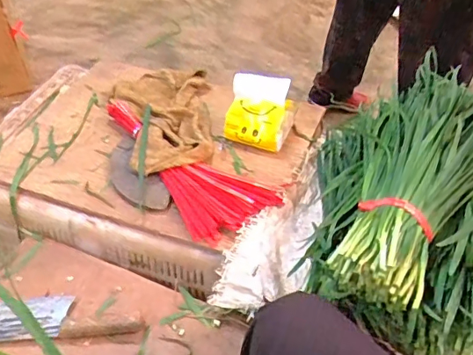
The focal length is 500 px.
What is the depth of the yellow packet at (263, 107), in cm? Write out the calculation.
Opposite edges: (259, 74), (260, 149)
Actual size ≈ 13.3 cm
Apparent size = √((260 − 259)² + (149 − 74)²) = 75 px
Distance from the camera = focal length × actual size ÷ apparent size = 500 × 13.3 ÷ 75 = 88.7 cm
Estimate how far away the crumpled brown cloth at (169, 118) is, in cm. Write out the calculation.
Opposite edges: (159, 69), (158, 172)
Actual size ≈ 19.2 cm
Apparent size = √((159 − 158)² + (172 − 69)²) = 103 px
Distance from the camera = focal length × actual size ÷ apparent size = 500 × 19.2 ÷ 103 = 93.2 cm
